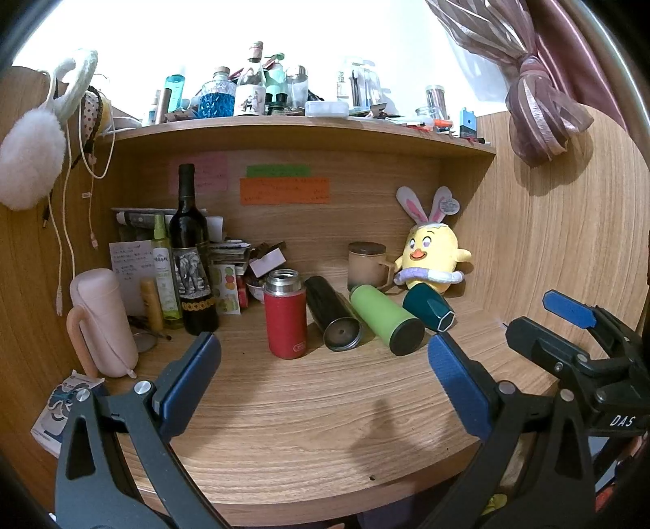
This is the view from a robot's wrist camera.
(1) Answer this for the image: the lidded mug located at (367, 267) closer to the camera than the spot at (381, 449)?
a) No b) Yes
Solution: a) No
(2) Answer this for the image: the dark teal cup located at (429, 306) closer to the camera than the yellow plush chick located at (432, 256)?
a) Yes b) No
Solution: a) Yes
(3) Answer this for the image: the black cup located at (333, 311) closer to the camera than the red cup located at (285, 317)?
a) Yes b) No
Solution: b) No
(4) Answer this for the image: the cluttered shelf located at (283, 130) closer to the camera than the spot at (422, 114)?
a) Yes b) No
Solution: a) Yes
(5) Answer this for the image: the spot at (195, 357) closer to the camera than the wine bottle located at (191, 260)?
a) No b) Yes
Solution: b) Yes
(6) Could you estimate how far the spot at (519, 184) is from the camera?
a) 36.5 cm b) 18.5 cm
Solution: a) 36.5 cm
